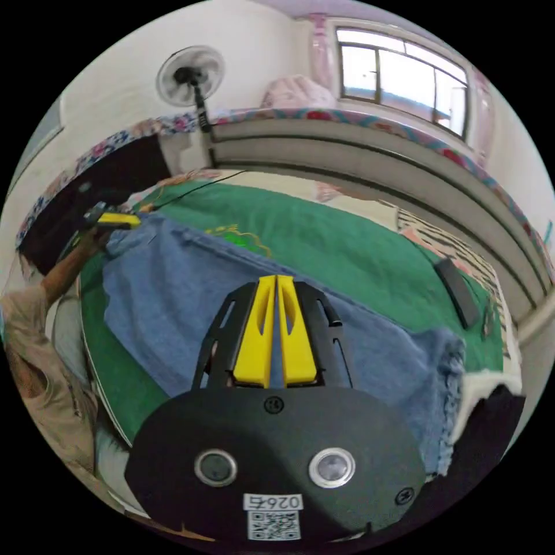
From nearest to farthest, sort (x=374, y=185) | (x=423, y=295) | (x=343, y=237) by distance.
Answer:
(x=423, y=295) < (x=343, y=237) < (x=374, y=185)

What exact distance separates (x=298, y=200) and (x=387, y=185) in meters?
0.90

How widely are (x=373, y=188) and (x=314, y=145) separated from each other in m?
0.56

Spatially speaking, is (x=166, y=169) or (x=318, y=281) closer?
(x=318, y=281)

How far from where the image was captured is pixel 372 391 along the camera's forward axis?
0.21m

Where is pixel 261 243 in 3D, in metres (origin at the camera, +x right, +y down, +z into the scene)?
(-0.051, -0.110, 0.452)

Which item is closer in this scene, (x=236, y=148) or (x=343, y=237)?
(x=343, y=237)

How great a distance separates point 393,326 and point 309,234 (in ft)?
1.07

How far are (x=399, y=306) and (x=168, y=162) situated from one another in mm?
1960

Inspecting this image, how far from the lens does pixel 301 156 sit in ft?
3.58

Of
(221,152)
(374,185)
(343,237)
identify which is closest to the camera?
(343,237)

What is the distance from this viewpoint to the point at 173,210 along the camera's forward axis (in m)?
0.65

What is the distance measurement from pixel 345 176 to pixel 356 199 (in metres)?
0.65

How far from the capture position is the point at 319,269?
1.236ft

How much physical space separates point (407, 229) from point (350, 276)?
0.38 metres

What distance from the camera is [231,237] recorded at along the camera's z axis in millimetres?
484

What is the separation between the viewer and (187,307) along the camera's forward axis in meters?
0.33

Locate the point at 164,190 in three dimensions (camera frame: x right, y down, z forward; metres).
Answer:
(-0.775, -0.619, 0.833)

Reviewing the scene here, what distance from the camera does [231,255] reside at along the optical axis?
1.278ft

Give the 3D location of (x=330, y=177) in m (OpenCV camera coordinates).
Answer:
(0.413, -0.832, 1.102)

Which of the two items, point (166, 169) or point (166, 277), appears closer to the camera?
point (166, 277)

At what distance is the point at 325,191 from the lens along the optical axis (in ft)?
2.14

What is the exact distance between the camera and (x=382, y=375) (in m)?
0.22
